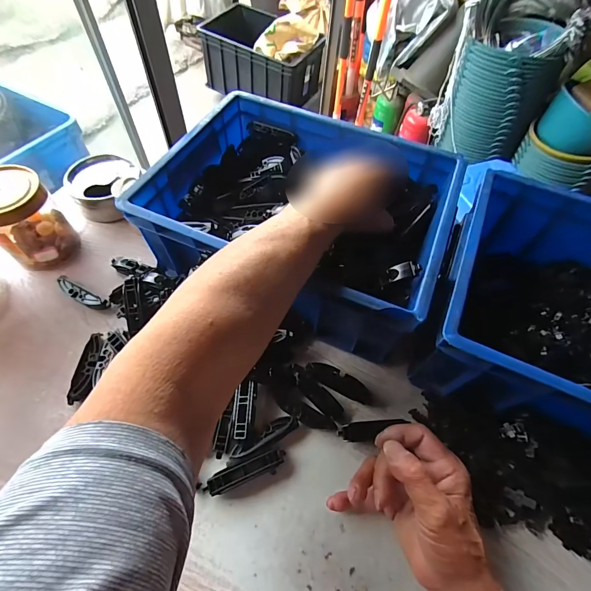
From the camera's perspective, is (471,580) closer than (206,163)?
Yes

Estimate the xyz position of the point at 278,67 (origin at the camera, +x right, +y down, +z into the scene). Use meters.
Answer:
(-0.089, -1.191, 1.763)

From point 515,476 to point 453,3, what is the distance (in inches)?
60.22

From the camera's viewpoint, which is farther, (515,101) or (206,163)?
(515,101)

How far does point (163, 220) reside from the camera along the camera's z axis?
13.73 inches

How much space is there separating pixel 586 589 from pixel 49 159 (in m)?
1.254

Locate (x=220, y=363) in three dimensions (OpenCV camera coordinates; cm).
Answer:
(-4.8, 4.4, 21.8)

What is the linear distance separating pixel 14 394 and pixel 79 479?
0.317m

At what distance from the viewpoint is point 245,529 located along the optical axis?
1.046ft

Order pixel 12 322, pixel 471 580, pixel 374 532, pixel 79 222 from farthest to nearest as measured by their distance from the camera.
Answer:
1. pixel 79 222
2. pixel 12 322
3. pixel 374 532
4. pixel 471 580

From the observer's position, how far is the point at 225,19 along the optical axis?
189.3cm

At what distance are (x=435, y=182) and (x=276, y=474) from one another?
40.9 centimetres

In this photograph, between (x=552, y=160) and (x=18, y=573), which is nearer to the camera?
(x=18, y=573)

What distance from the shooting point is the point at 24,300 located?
0.438 meters

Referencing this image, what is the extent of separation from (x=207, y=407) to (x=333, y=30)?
173.2 cm

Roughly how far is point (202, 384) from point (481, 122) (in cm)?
137.9

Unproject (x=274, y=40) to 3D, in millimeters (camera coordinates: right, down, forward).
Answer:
(-112, -1327, 1759)

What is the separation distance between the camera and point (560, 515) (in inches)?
12.67

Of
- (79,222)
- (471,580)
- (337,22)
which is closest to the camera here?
(471,580)

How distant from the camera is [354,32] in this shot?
5.147 feet

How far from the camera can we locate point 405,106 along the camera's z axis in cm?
144.6

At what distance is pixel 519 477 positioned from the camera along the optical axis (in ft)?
1.103

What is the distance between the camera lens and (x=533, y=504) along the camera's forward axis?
1.035ft
